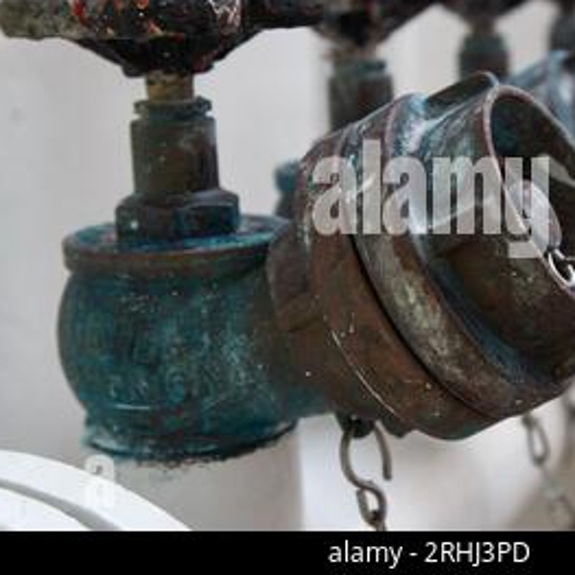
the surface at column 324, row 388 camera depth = 845 mm.
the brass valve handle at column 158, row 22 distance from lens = 809 mm.
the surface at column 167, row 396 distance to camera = 856 mm.
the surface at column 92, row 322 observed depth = 854 mm.
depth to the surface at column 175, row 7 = 810 mm.
